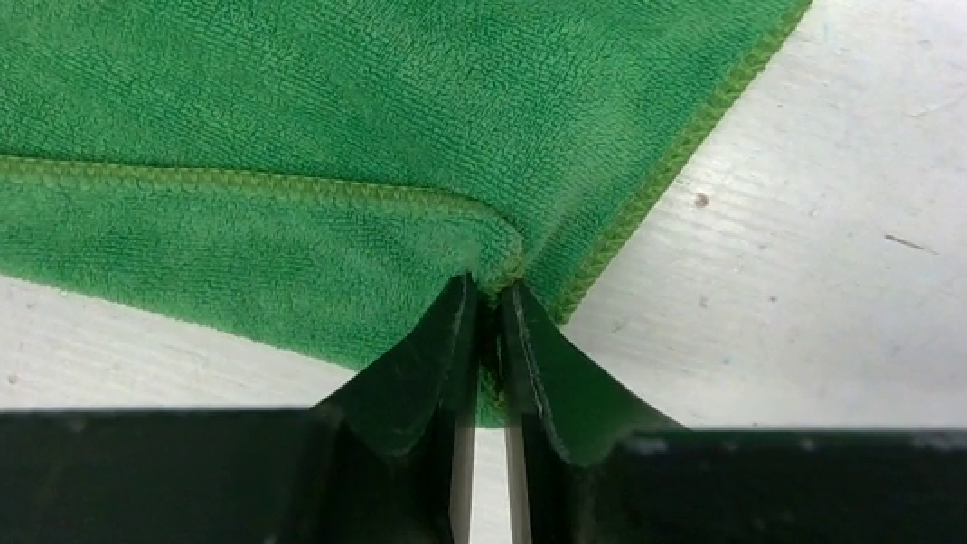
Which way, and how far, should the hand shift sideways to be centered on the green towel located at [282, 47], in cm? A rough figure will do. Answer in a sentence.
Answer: With respect to the gripper tips, the lateral displacement of the green towel located at [282, 47] is 4 cm left.
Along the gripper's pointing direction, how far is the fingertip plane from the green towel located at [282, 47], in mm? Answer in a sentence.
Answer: In the pointing direction, the distance still to close between the jaws and the green towel located at [282, 47] is 36 mm.
